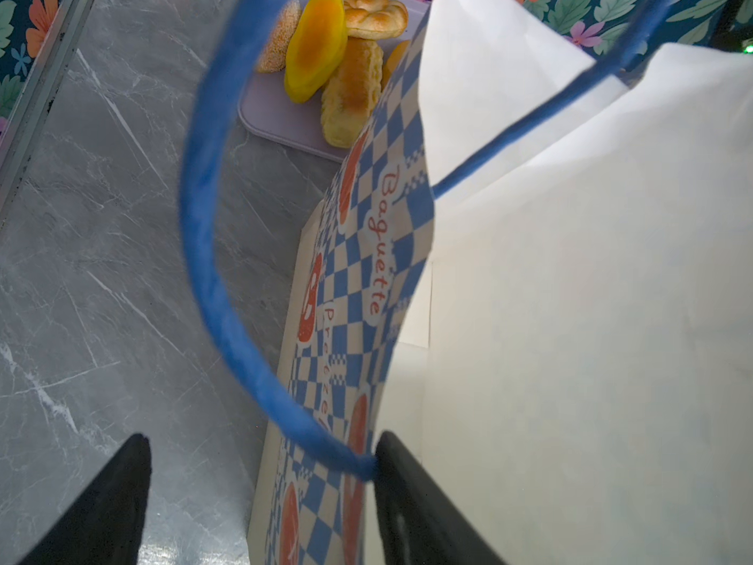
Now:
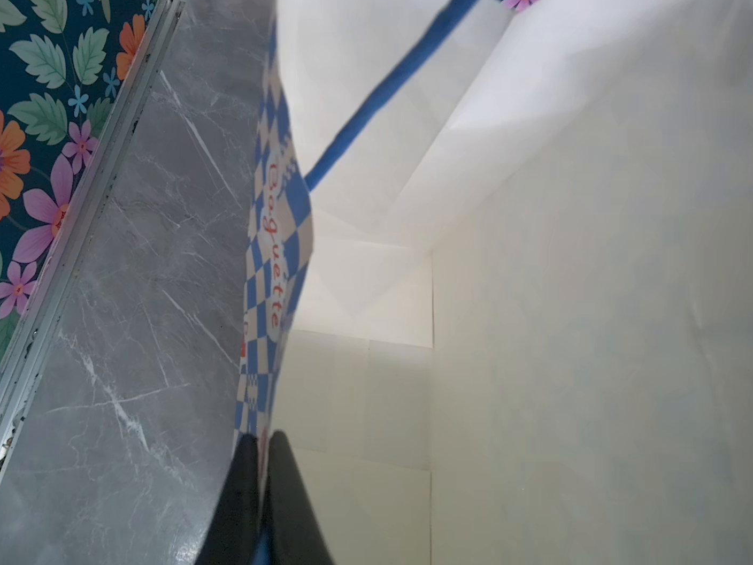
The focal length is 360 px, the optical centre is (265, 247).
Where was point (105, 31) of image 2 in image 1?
[11, 3]
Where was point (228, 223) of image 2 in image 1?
[155, 203]
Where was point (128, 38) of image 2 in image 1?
[38, 14]
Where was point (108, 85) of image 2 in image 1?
[17, 61]
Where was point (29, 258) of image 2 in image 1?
out of view
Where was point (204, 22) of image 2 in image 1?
[123, 3]
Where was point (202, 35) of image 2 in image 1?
[121, 16]
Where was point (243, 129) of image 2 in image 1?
[167, 110]
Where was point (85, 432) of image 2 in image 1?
[4, 423]
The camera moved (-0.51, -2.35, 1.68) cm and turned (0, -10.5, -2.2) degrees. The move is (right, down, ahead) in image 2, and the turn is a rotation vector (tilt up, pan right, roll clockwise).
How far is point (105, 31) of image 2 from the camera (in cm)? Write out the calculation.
Same point in image 1: (11, 3)
Lens distortion: small, but non-square pixels can throw off triangulation
Depth ≈ 44.5 cm
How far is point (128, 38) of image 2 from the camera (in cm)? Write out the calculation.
Same point in image 1: (38, 14)
Lens distortion: small, but non-square pixels can throw off triangulation
Depth ≈ 48.8 cm
